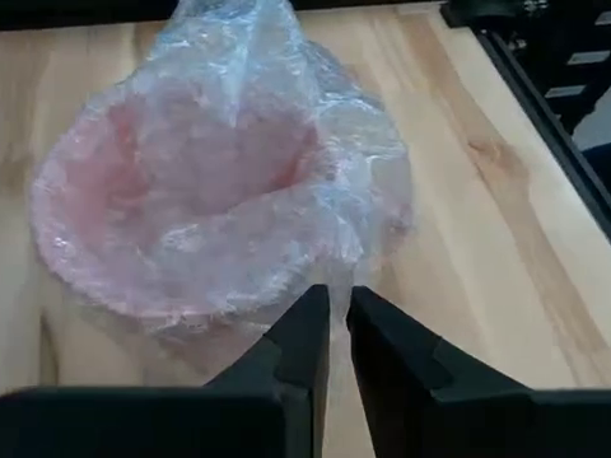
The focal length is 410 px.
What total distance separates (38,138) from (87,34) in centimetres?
10.2

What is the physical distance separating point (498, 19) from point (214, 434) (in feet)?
1.292

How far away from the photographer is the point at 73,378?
183mm

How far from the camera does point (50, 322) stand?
7.66 inches

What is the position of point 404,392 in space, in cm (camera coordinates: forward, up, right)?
(6.4, -2.6, 1.6)

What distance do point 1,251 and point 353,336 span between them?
20.5 cm

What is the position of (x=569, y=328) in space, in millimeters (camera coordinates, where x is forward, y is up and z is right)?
(209, -51, 135)

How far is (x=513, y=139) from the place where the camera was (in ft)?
0.900

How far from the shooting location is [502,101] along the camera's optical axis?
0.292 m

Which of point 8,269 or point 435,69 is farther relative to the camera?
point 435,69

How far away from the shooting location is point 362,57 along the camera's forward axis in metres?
0.305

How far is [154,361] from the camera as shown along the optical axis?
189 millimetres

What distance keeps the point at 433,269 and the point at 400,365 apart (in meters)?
0.164

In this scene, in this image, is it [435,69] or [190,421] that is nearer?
[190,421]

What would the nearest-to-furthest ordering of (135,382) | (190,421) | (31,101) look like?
(190,421), (135,382), (31,101)

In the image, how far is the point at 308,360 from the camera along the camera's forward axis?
0.065m

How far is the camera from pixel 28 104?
263 millimetres
